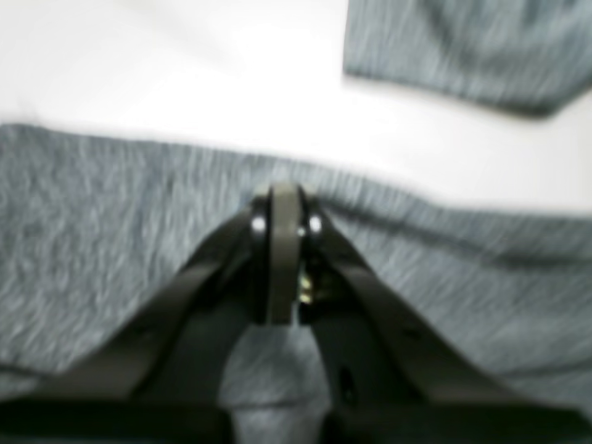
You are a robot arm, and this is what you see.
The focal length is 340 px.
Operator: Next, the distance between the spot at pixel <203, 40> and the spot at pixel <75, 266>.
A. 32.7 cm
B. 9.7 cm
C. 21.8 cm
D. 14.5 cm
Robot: D. 14.5 cm
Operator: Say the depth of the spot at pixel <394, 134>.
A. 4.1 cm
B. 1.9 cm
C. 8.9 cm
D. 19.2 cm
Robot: D. 19.2 cm
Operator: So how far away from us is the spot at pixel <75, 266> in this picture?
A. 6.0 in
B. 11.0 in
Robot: A. 6.0 in
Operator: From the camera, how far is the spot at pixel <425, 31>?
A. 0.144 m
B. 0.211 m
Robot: B. 0.211 m
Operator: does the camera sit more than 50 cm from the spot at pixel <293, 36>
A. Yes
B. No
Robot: B. No
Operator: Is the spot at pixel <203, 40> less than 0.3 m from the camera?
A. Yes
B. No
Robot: A. Yes
